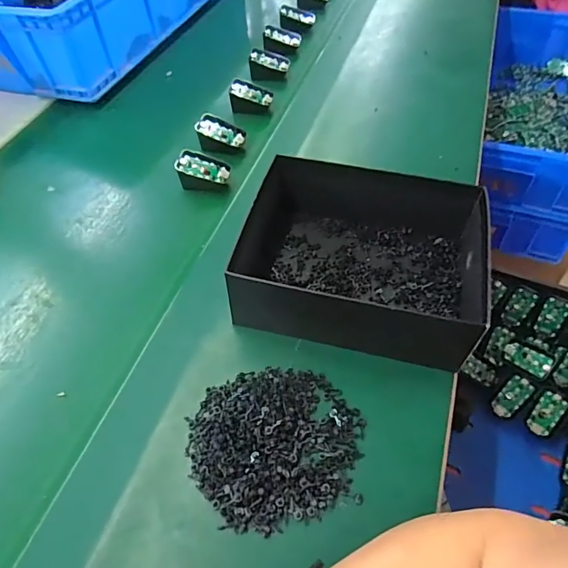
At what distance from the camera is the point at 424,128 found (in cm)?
67.5

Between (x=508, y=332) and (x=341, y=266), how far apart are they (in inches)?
13.60

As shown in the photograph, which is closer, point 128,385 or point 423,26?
point 128,385

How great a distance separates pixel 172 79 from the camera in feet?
2.573

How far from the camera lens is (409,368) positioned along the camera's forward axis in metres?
0.445

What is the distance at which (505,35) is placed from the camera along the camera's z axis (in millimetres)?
1211

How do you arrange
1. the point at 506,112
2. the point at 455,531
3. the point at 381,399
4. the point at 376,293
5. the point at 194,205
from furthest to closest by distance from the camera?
the point at 506,112 → the point at 194,205 → the point at 376,293 → the point at 381,399 → the point at 455,531

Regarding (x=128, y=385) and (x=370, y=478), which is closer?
(x=370, y=478)

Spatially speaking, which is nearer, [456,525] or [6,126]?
[456,525]

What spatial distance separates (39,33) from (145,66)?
18.4cm

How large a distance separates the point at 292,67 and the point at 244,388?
60.1cm

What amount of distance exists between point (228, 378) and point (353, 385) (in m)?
0.119

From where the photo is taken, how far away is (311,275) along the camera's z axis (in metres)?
0.500

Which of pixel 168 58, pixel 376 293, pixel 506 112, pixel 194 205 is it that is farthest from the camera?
pixel 506 112

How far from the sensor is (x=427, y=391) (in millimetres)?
425

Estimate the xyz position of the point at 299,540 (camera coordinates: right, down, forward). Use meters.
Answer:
(0.012, 0.200, 0.351)

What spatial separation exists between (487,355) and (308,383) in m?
0.390

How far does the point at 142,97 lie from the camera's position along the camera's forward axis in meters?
0.750

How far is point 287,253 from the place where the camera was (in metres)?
0.524

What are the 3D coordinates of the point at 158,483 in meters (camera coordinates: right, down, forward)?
(-0.105, 0.167, 0.377)

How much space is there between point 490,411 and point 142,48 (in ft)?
2.697

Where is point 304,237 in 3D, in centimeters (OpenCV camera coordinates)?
(2.4, -5.5, 53.9)

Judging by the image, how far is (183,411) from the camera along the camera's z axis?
0.413 m
